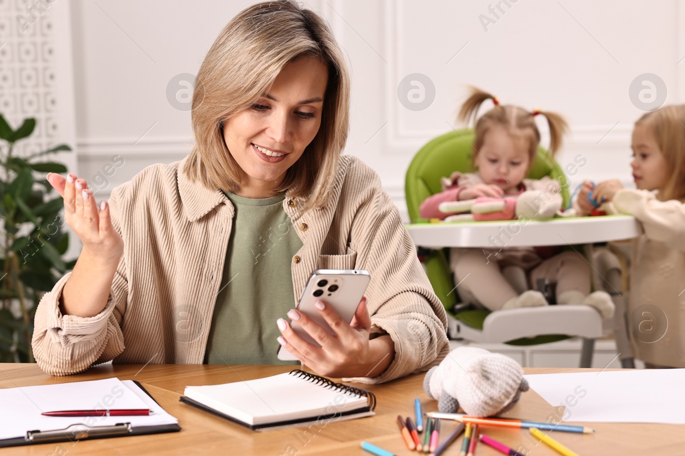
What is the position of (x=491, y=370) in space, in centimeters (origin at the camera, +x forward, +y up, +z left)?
(107, -19, -20)

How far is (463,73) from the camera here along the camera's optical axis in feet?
11.9

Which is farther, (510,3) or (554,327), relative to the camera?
(510,3)

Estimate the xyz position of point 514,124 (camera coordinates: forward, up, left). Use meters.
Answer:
(3.03, 0.40, -0.66)

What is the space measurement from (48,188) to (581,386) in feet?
8.23

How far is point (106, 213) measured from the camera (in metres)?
1.23

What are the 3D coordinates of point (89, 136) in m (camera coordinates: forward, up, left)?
(3.47, 0.42, 1.15)

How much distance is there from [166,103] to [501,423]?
276cm

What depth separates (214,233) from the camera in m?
1.55

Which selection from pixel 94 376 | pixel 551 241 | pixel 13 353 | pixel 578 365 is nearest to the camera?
pixel 94 376

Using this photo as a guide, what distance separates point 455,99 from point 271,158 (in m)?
2.28

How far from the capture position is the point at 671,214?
8.59 feet

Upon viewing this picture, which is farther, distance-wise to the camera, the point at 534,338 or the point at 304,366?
the point at 534,338

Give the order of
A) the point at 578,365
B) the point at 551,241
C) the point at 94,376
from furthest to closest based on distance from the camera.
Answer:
the point at 578,365 > the point at 551,241 > the point at 94,376

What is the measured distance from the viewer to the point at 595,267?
284cm

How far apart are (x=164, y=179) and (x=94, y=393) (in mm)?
531

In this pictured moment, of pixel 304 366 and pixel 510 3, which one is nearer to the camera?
pixel 304 366

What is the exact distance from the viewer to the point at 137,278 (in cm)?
151

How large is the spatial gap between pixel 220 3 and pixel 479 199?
159cm

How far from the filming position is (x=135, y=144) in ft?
11.4

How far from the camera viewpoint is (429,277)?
9.33 feet

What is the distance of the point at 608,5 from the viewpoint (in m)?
3.60

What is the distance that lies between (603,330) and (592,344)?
0.26 meters
